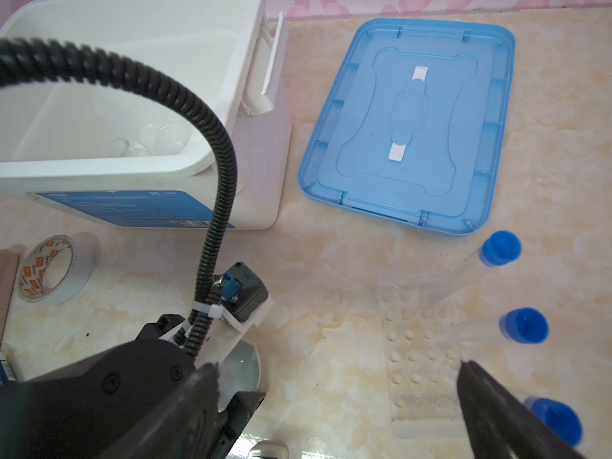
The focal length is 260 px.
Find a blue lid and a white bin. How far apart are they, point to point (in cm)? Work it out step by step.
Blue lid: pixel (401, 158), depth ≈ 34.6 cm
White bin: pixel (47, 129), depth ≈ 32.3 cm
Difference in the image plane ≈ 45.2 cm
Depth difference = 34.6 - 32.3 = 2.3 cm
Straight-line distance = sqrt(difference in the image plane^2 + depth difference^2) = sqrt(45.2^2 + 2.3^2) = 45.3 cm
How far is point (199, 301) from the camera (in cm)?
17.3
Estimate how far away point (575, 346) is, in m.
0.25
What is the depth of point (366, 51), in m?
0.43
